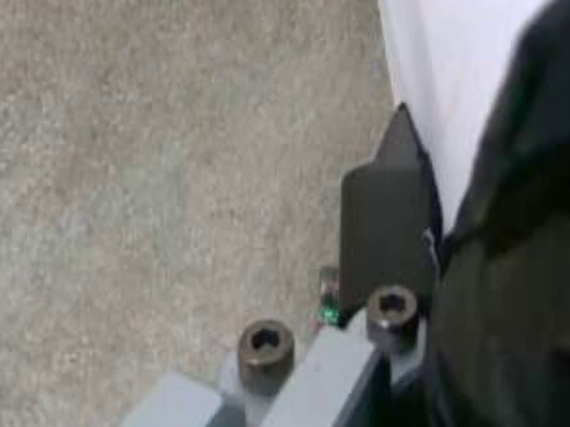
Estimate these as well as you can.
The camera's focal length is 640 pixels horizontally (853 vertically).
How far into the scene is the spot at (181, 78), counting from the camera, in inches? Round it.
I'd say 12in.
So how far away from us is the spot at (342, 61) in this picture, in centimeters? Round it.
About 35cm from the camera.
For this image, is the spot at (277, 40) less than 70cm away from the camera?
yes
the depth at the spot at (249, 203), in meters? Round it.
Somewhere near 0.34m.
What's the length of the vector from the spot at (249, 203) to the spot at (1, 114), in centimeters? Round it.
roughly 12cm
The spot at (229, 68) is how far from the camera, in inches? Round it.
About 13in.
